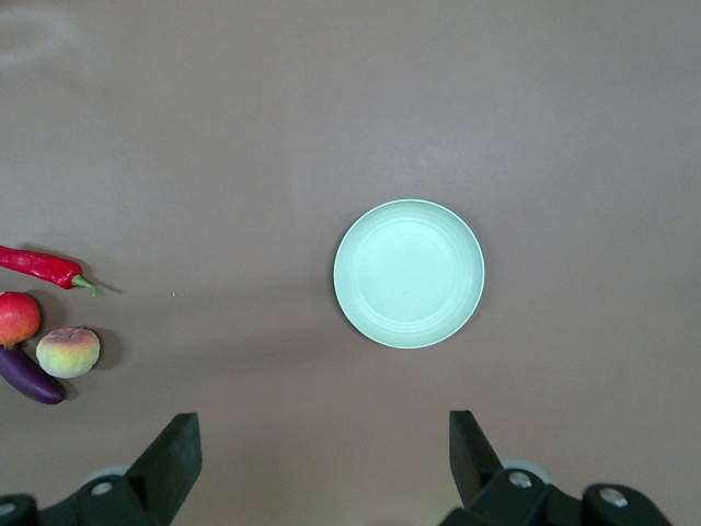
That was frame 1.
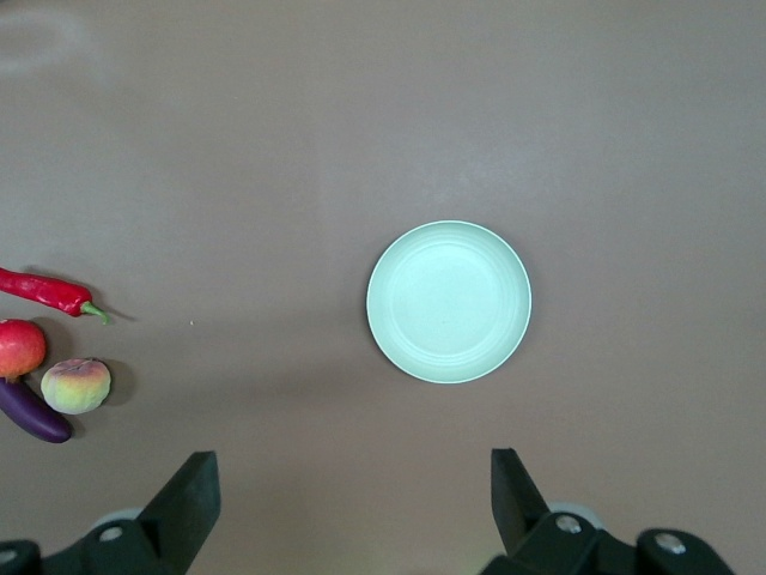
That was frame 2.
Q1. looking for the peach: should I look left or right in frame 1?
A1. left

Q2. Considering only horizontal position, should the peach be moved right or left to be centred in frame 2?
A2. right

